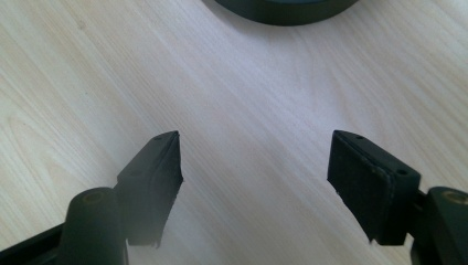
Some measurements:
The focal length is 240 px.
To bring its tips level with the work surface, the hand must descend 2.0 inches.
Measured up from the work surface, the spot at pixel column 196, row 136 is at 0.0 inches.
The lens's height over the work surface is 6.5 inches.
